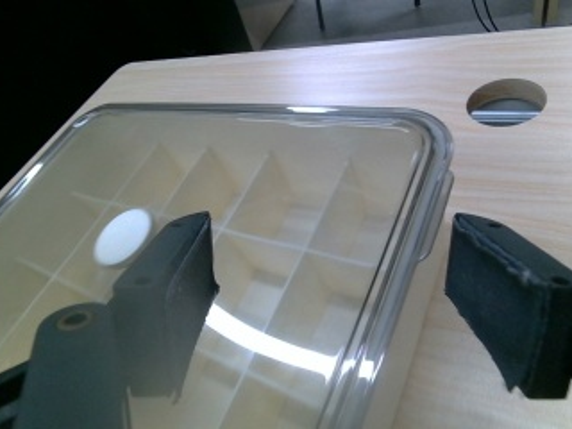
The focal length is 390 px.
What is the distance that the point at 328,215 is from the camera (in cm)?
21.0

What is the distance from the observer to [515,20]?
1.266m

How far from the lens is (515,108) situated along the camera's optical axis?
10.75 inches

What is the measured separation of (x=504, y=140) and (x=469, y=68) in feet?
0.277

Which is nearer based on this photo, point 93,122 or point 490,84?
point 490,84

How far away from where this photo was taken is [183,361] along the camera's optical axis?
0.080 metres

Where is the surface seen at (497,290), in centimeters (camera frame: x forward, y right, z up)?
(7.7, 4.3, -1.5)

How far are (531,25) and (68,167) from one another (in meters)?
1.440

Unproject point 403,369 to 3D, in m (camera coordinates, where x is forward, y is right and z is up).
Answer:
(0.172, 0.052, -0.069)

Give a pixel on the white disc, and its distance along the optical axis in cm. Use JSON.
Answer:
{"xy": [124, 236], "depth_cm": 20.5}

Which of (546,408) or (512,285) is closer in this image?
(512,285)

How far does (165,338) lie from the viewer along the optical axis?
7.1 centimetres

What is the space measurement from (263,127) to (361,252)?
0.098 m

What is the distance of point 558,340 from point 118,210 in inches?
10.99

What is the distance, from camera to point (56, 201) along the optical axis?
12.16 inches

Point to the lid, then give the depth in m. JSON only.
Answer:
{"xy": [276, 179], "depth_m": 0.257}

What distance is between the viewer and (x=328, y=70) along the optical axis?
37.4cm

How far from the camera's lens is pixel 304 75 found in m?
0.384

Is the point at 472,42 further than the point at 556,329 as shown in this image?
Yes
